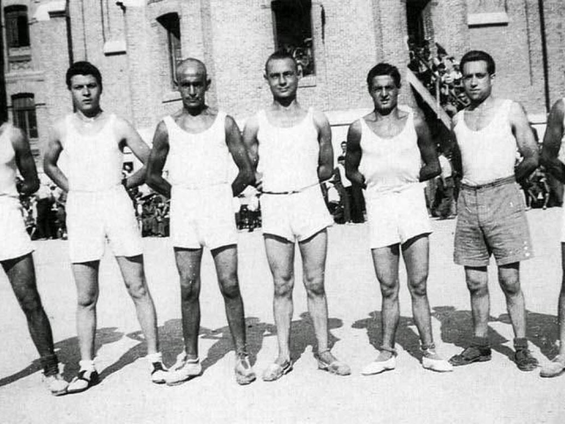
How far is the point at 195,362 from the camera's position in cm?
496

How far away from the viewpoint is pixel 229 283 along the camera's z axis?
486 cm

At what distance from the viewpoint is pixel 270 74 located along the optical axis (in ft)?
15.7

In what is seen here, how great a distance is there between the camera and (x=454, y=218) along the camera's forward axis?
644 inches

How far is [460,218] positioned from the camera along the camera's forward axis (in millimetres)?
4992

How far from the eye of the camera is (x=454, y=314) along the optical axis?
6.48 metres

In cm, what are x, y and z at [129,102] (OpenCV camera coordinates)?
(-613, -440, 2527)

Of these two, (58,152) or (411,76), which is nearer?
(58,152)

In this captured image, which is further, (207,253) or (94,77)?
(207,253)

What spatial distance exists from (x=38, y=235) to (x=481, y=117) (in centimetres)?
1794

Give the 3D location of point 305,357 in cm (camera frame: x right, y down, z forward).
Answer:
(20, 123, 534)

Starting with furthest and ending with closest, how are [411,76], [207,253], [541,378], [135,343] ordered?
[411,76] → [207,253] → [135,343] → [541,378]

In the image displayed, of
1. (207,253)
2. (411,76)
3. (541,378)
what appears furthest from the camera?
(411,76)

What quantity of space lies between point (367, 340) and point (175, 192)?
7.44ft

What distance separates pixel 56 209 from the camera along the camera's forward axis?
20226 millimetres

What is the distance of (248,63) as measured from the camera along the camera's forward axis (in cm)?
1978

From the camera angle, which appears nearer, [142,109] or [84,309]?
[84,309]

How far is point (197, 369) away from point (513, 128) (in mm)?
3041

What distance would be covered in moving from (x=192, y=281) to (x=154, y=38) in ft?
60.4

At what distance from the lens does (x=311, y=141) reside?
477cm

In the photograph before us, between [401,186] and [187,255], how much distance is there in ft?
5.64

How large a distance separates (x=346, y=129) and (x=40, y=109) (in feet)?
51.9

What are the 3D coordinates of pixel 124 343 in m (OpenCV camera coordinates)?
(-1.57, 1.30, 6.26)
